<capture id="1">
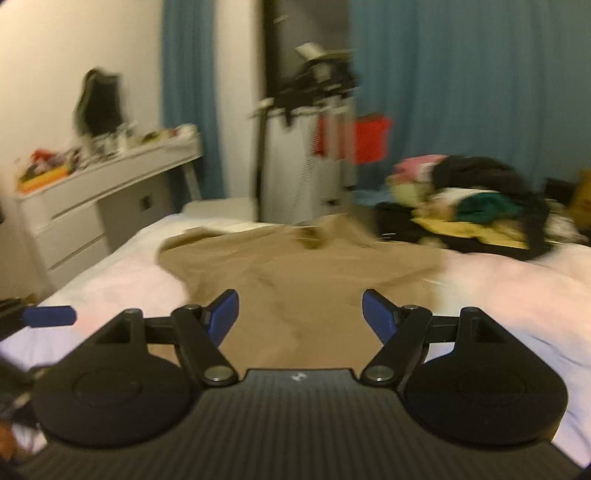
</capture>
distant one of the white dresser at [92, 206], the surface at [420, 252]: white dresser at [92, 206]
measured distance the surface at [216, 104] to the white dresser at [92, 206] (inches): 42.5
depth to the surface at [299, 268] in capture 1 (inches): 16.5
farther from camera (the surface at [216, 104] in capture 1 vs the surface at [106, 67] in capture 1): surface at [216, 104] in capture 1
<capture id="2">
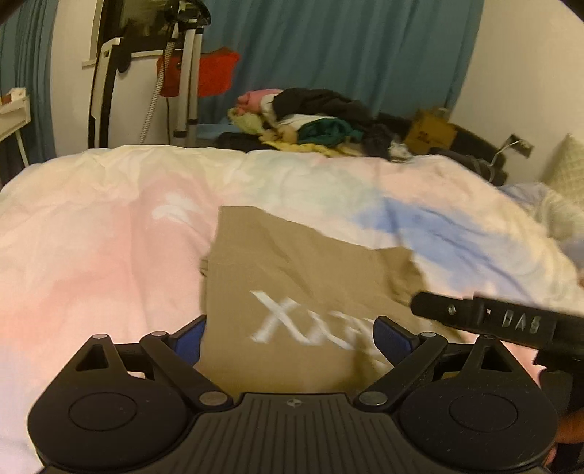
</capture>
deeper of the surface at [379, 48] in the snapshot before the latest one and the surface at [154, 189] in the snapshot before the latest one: surface at [154, 189] in the snapshot before the latest one
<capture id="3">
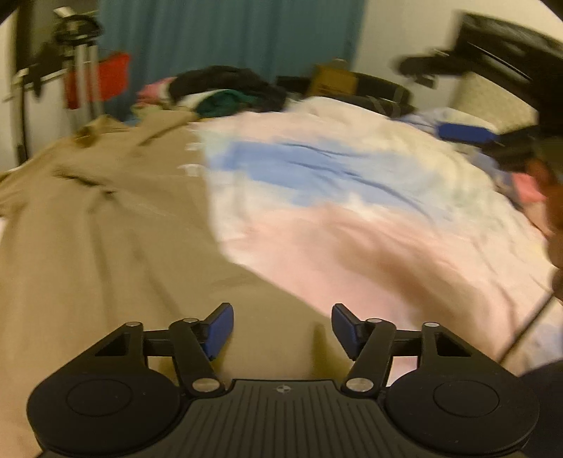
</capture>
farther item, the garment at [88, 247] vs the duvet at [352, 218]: duvet
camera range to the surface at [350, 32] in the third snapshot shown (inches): 58.3
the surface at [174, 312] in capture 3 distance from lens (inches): 7.2
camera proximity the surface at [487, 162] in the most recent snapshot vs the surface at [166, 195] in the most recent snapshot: surface at [166, 195] in the most recent snapshot
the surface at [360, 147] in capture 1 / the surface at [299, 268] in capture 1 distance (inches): 33.0
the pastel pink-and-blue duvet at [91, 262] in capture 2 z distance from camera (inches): 9.5
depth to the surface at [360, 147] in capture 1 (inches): 43.4
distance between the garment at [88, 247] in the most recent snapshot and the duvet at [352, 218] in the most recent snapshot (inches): 12.8
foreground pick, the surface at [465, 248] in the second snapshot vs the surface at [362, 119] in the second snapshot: surface at [465, 248] in the second snapshot
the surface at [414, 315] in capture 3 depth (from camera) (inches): 9.3
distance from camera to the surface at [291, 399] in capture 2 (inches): 2.4
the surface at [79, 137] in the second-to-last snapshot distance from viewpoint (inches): 45.5
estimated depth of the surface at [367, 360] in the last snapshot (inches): 2.9
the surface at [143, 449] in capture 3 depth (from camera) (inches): 1.4
